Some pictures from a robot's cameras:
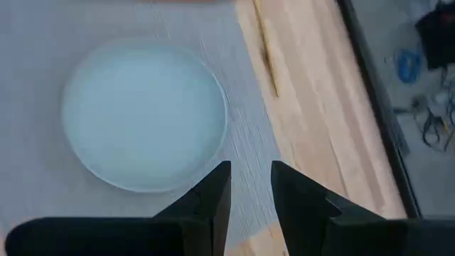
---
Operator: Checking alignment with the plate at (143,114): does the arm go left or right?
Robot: Left.
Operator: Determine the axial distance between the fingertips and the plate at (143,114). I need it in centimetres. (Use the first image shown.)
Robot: Roughly 19.5 centimeters.
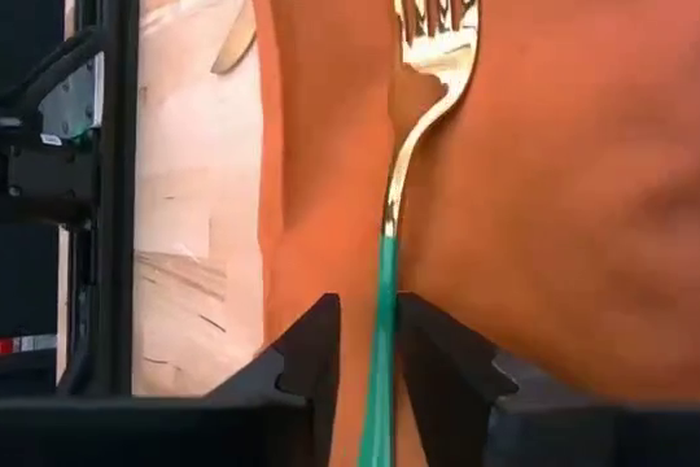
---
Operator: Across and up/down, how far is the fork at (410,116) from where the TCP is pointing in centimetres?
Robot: 1.2 centimeters to the right / 4.6 centimeters up.
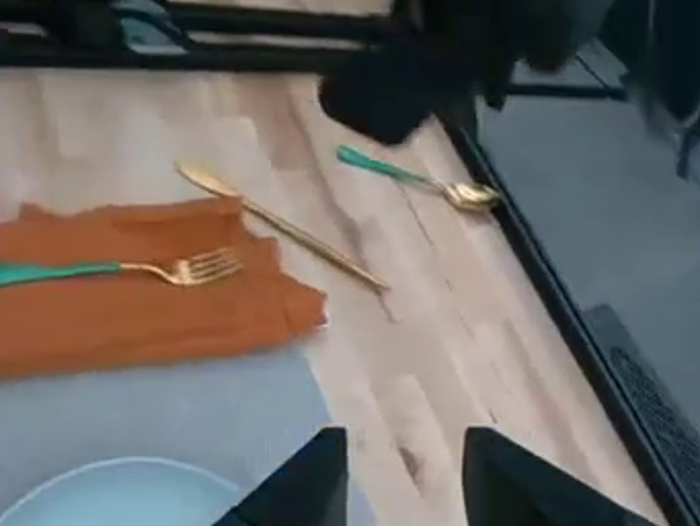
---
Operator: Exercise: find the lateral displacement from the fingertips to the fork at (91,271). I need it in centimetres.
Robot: 18.3 centimeters to the left.
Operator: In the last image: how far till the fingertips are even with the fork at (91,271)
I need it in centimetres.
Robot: Roughly 35.1 centimeters.
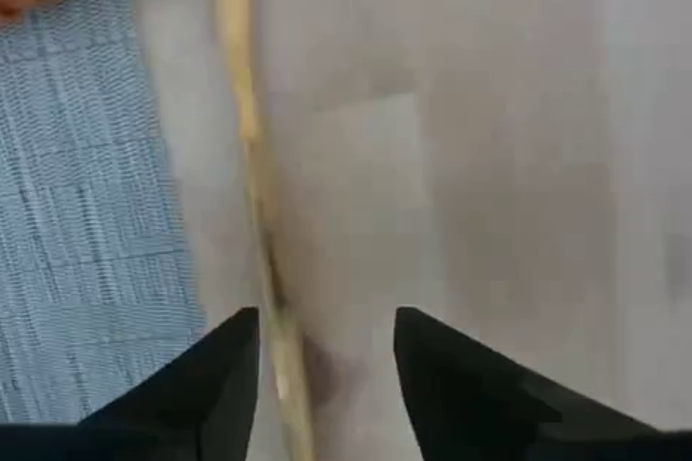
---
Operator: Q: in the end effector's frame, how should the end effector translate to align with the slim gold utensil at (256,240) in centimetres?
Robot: 1.7 centimeters to the left / 1.2 centimeters up.
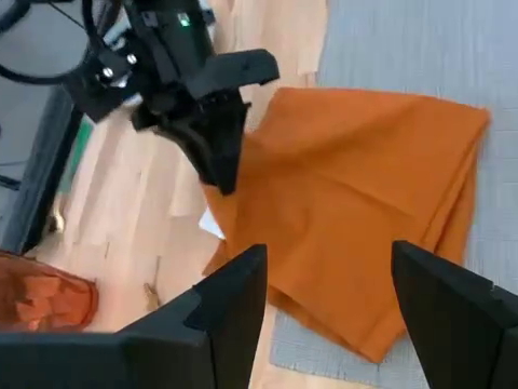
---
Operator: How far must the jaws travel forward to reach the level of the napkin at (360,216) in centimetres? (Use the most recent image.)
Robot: Roughly 20.4 centimeters.
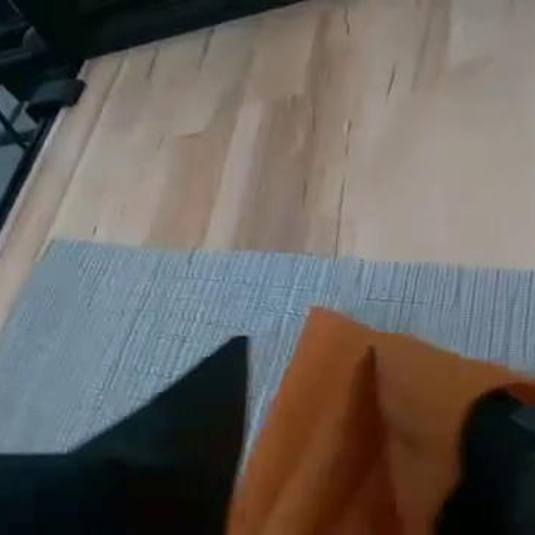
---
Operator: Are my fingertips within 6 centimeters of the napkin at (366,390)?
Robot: No.
